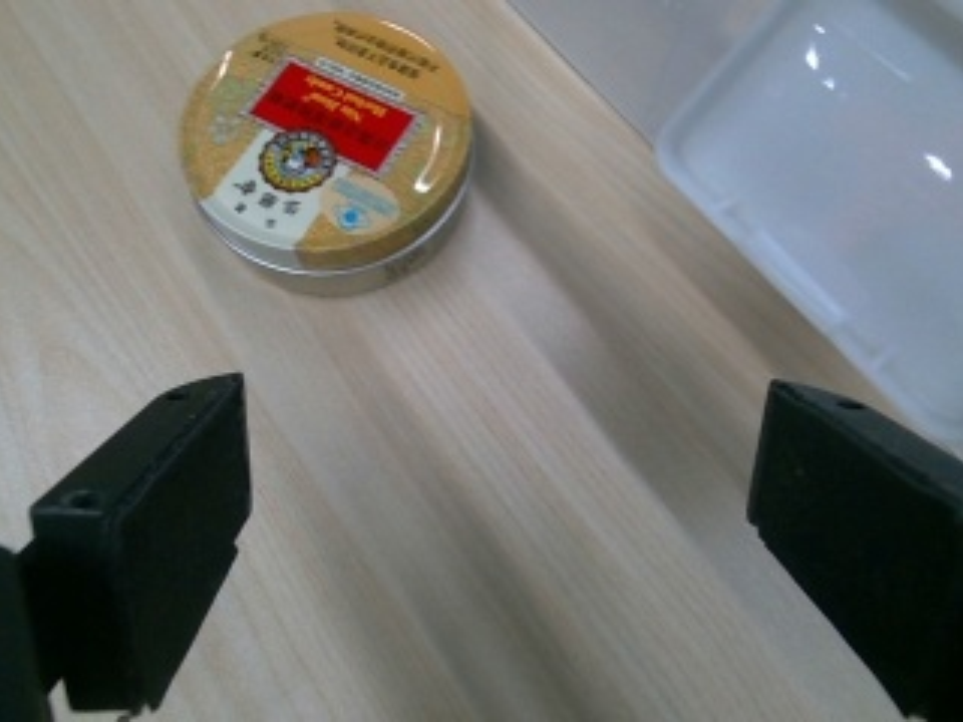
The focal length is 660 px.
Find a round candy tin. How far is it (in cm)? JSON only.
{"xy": [326, 112], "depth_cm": 15.7}
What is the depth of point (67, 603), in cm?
6.3
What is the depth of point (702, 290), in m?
0.164
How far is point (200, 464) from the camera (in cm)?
7.8
